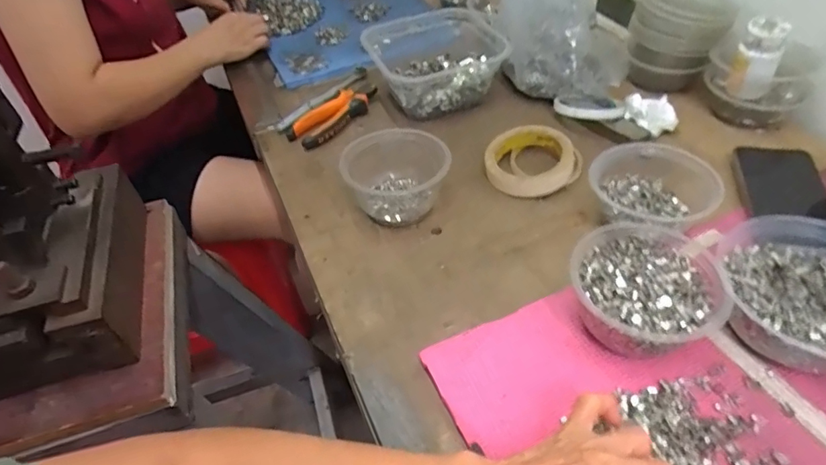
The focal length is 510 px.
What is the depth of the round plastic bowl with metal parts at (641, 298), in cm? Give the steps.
Edges: (574, 293), (727, 294)
Actual size: about 12.8 cm
Apparent size = sqrt((727 - 574)^2 + (294 - 293)^2) = 153 px
Depth = focal length * actual size / apparent size = 510 * 12.8 / 153 = 42.7 cm
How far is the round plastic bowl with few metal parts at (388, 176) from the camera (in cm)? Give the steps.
Edges: (338, 167), (450, 167)
Actual size: about 12.4 cm
Apparent size = 450 - 338 = 112 px
Depth = focal length * actual size / apparent size = 510 * 12.4 / 112 = 56.5 cm
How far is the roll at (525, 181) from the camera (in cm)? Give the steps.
Edges: (483, 161), (582, 161)
Actual size: about 11.6 cm
Apparent size = 582 - 483 = 99 px
Depth = focal length * actual size / apparent size = 510 * 11.6 / 99 = 59.8 cm
